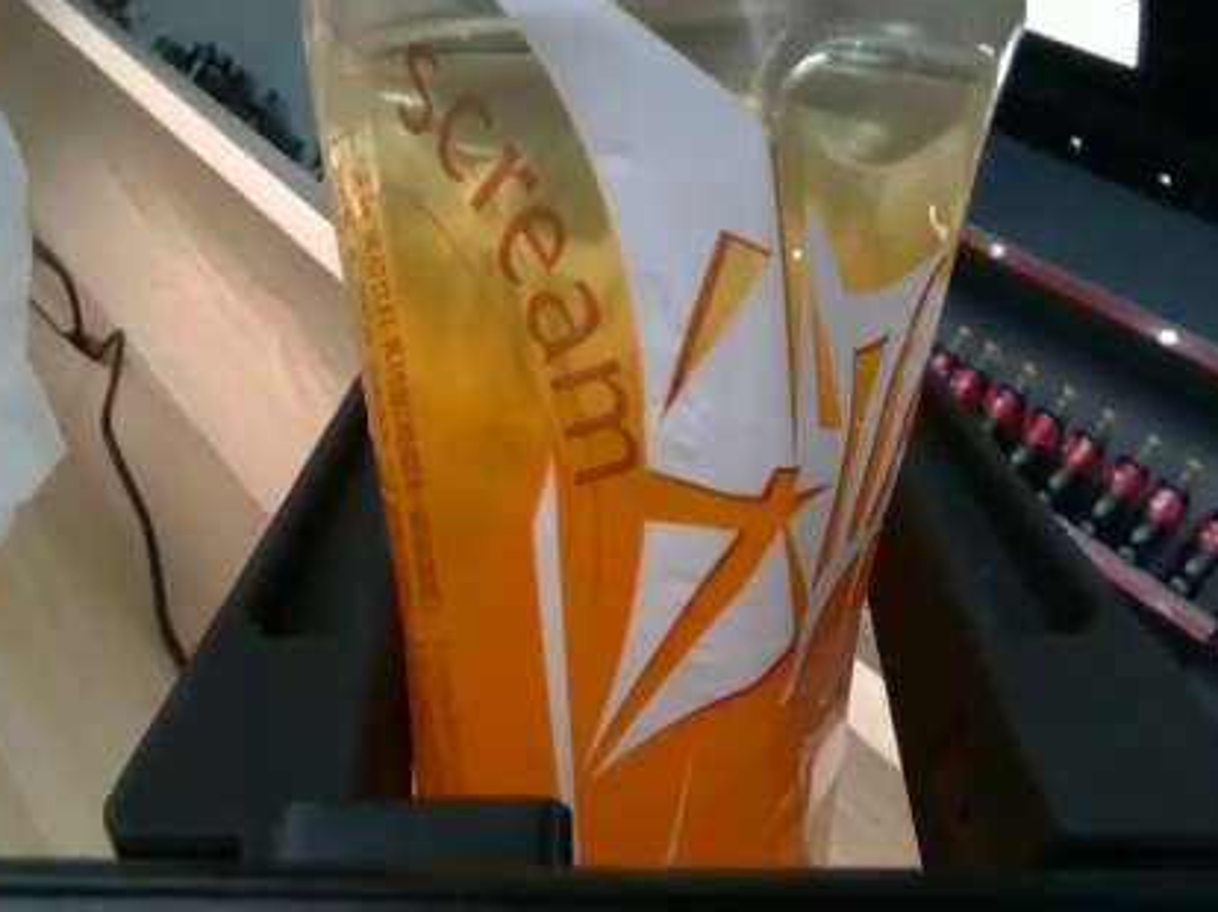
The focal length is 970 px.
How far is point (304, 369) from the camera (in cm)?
53.8
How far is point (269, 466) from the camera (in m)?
0.542
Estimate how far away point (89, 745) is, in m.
0.288
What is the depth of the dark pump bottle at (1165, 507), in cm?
156.9
